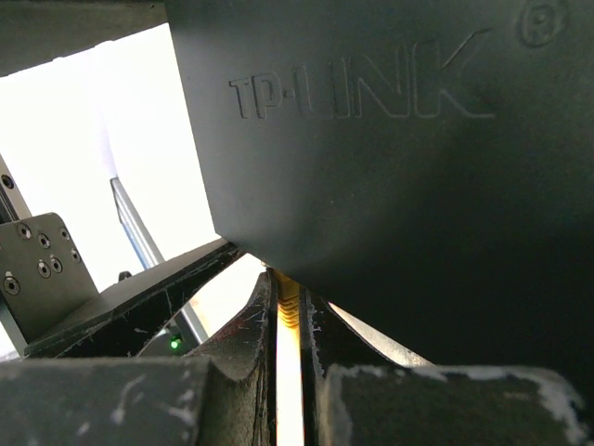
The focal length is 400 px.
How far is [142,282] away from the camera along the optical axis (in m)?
0.14

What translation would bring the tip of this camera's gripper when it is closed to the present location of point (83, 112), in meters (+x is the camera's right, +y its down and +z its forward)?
(-0.281, -0.167, 0.382)

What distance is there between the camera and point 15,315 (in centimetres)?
12.3

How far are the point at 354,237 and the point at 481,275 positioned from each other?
0.098 feet

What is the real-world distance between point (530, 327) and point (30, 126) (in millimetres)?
594

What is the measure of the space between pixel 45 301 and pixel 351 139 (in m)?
0.12

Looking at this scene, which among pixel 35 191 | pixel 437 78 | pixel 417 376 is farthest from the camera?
pixel 35 191

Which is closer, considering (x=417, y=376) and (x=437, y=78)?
(x=417, y=376)

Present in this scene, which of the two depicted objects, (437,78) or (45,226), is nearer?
(437,78)

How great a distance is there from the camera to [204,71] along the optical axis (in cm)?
11.9

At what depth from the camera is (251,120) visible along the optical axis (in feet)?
0.35

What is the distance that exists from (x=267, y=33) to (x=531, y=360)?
0.270ft

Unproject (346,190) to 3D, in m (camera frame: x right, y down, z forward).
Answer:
(0.011, -0.007, 0.086)

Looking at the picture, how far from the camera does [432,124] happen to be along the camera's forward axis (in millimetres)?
63

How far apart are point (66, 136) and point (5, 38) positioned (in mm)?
463

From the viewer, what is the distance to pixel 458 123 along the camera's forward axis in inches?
2.36

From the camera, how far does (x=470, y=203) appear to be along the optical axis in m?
0.06

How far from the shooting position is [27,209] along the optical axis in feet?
0.52

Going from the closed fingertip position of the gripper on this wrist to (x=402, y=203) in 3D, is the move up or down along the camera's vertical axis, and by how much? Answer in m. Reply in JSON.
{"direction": "up", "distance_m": 0.025}

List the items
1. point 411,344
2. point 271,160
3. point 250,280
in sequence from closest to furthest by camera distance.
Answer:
point 411,344 < point 271,160 < point 250,280

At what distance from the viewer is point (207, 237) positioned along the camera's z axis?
262 mm

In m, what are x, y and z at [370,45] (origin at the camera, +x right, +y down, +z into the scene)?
(0.012, -0.030, 0.068)

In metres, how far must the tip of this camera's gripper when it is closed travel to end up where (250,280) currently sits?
0.07

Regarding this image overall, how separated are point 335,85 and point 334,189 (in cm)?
2.2

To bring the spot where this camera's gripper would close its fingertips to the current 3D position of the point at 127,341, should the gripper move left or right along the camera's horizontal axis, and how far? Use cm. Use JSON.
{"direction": "left", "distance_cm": 4.9}

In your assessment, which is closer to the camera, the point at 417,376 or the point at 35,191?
the point at 417,376

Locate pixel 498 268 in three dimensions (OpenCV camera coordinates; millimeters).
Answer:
(32, 7, 62)
